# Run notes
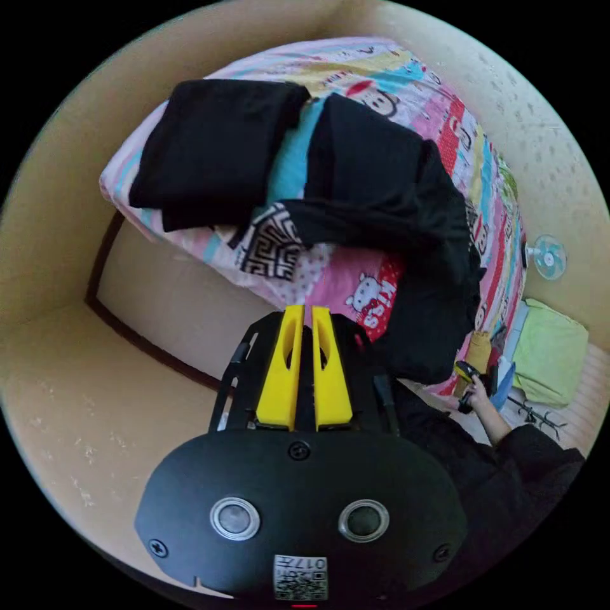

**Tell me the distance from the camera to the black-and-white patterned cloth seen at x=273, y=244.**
306 millimeters.

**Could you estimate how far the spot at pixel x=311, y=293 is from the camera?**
371 millimeters.

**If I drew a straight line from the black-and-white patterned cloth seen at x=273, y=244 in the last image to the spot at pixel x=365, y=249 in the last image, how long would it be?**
206 millimeters.

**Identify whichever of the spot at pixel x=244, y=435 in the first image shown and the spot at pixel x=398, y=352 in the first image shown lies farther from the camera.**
The spot at pixel x=398, y=352 in the first image shown.

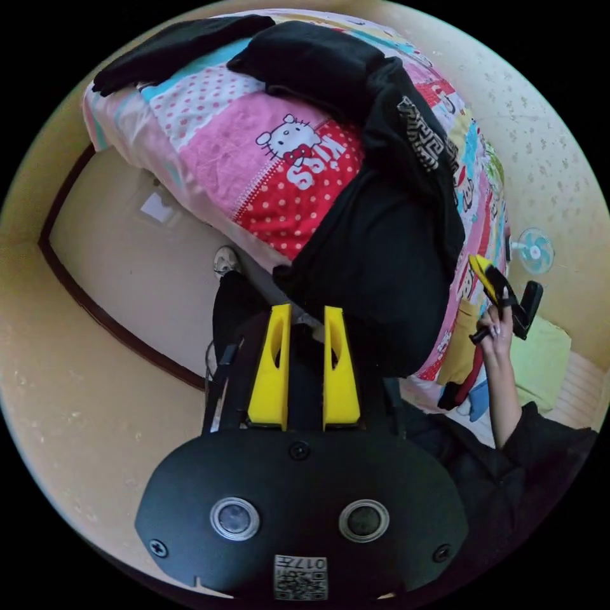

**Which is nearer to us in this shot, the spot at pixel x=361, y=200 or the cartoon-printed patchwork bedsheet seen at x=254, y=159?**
The cartoon-printed patchwork bedsheet seen at x=254, y=159.

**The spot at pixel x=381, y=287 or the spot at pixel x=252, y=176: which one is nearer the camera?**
The spot at pixel x=252, y=176.

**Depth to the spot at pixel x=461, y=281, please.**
512 millimeters.

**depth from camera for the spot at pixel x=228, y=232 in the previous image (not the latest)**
293 millimeters.

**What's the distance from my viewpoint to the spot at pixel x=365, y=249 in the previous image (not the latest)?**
380 millimeters.

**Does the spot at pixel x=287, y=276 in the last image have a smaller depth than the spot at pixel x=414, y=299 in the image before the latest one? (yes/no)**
Yes.

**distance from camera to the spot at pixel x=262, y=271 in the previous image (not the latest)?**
311 millimeters.

